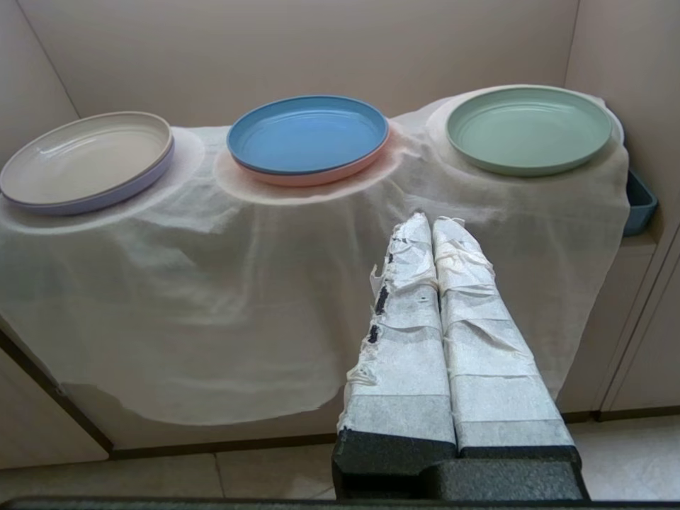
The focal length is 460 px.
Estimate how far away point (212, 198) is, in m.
0.524
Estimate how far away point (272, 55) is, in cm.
72.8
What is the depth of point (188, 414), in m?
0.521
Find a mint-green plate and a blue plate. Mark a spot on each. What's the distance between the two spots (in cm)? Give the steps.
Mint-green plate: at (528, 132), depth ≈ 59.3 cm
Blue plate: at (308, 133), depth ≈ 60.5 cm
Gap in the image plane ≈ 28.6 cm
Depth gap = 60.5 − 59.3 = 1.2 cm
Straight-line distance = √(gap in the image plane² + depth gap²) = √(28.6² + 1.2²) = 28.6 cm
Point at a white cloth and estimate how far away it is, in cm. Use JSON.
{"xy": [182, 296], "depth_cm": 50.0}
